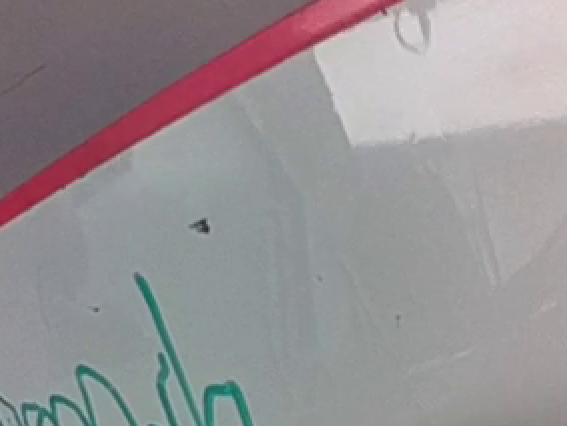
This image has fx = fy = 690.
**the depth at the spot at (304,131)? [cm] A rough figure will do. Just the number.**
11

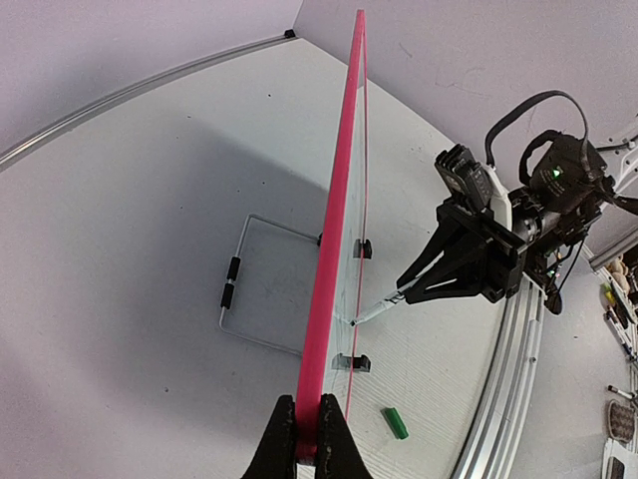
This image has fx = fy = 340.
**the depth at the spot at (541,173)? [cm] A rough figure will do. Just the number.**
26

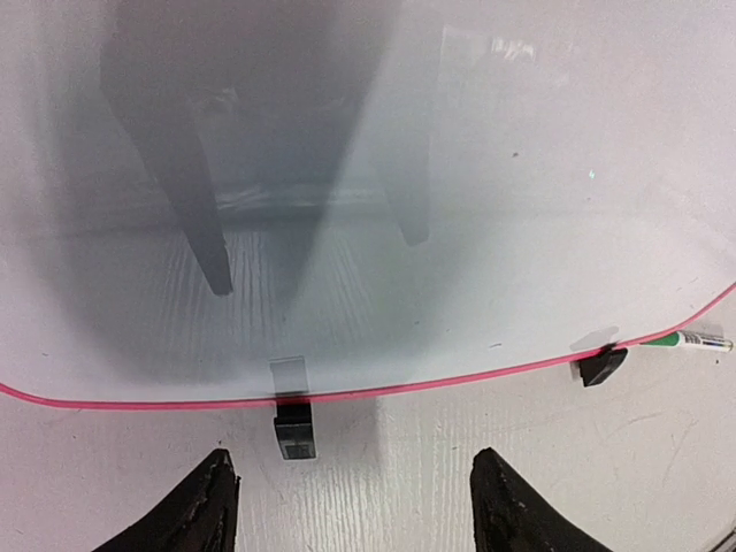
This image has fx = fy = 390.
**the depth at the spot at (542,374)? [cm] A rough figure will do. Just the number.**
19

